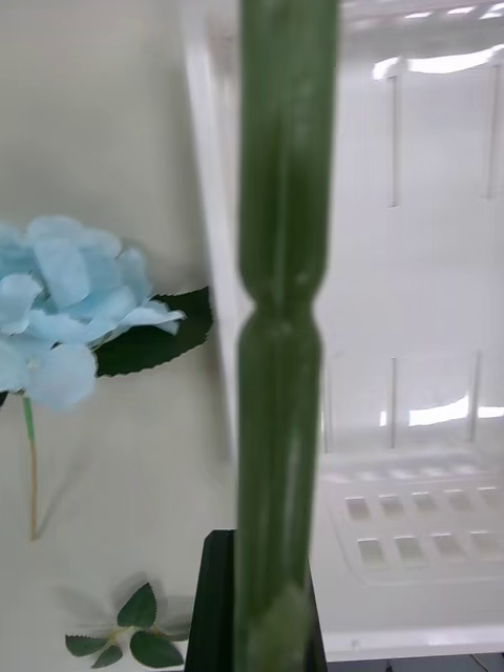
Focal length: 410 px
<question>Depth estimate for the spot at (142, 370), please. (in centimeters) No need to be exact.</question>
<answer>31 cm.</answer>
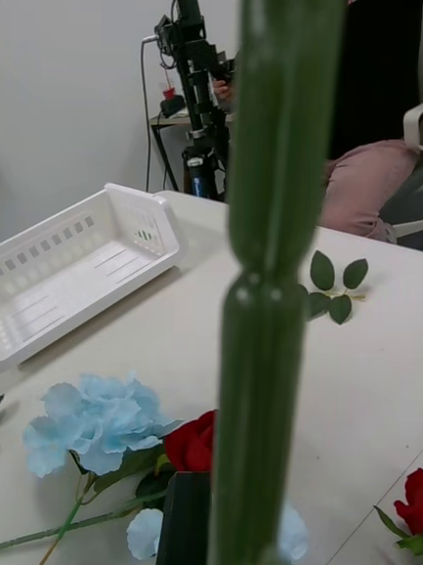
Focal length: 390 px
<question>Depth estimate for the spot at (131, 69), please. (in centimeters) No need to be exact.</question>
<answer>225 cm.</answer>
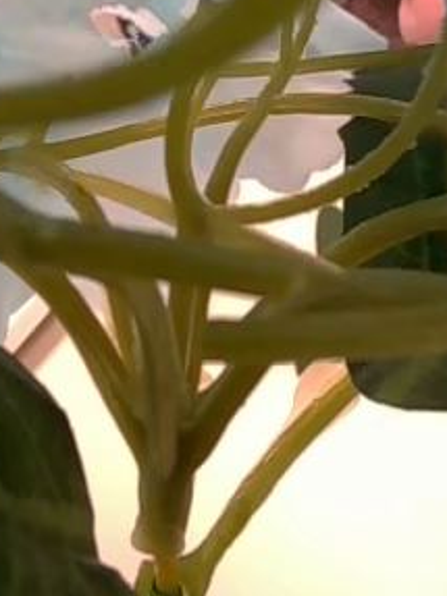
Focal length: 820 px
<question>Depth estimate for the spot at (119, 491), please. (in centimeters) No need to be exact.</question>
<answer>54 cm.</answer>
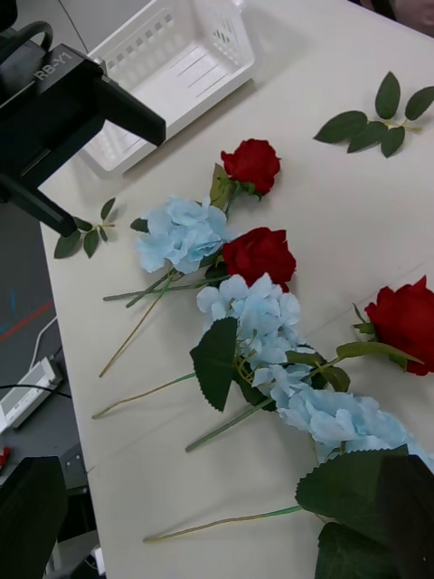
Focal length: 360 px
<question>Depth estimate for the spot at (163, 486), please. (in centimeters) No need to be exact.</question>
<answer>41 cm.</answer>
